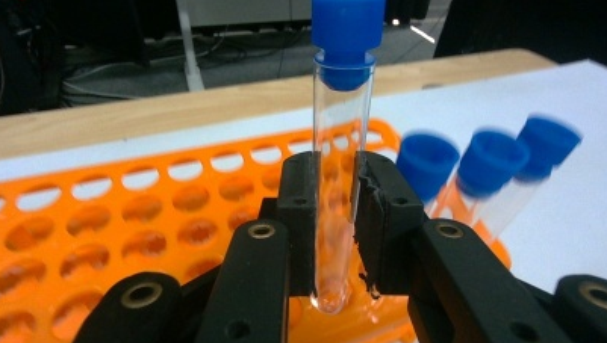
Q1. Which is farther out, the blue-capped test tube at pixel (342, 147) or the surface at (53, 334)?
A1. surface at (53, 334)

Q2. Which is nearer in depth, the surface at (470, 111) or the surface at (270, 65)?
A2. surface at (470, 111)

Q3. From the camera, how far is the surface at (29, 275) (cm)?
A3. 13.1

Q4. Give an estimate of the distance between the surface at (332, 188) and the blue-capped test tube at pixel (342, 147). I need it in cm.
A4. 1.1

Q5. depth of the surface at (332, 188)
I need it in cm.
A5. 7.9

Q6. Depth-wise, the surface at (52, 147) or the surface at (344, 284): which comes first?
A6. surface at (344, 284)

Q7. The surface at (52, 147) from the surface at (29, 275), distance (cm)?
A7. 19.2

